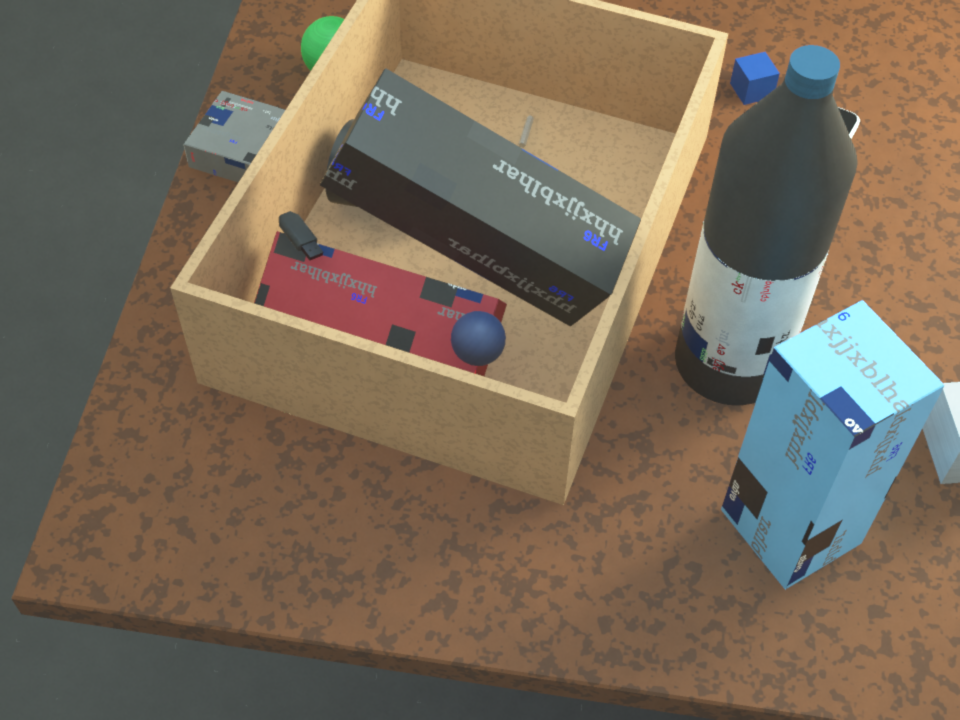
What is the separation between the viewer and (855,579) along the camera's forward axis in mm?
954

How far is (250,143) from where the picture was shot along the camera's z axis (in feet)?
3.774

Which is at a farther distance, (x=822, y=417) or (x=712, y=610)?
(x=712, y=610)

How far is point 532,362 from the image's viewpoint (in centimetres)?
105.5

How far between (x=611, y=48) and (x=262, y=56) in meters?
0.333

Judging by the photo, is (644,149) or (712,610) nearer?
(712,610)

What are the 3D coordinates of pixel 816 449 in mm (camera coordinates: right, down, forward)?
(207, 55, 825)

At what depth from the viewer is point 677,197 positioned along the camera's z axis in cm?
111.0

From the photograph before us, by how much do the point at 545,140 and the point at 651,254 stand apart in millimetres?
199

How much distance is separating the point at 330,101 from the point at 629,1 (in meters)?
0.359

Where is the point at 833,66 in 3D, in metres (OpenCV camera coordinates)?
(0.212, -0.176, 0.806)

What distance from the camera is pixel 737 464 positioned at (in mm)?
928

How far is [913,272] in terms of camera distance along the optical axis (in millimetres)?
1115

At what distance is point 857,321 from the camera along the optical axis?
82.7 cm

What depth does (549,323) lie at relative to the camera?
107.7 cm

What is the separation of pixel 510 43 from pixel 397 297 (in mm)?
309

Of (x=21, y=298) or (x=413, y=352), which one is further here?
(x=21, y=298)
